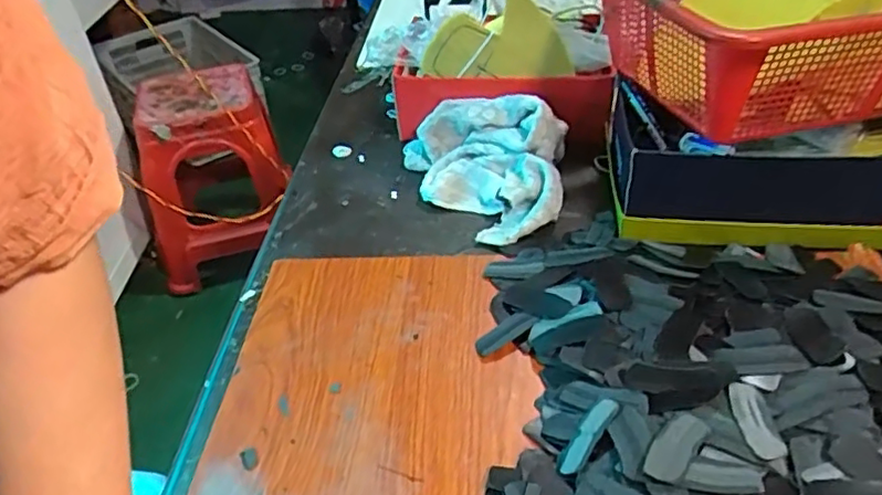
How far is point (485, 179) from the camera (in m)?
0.73
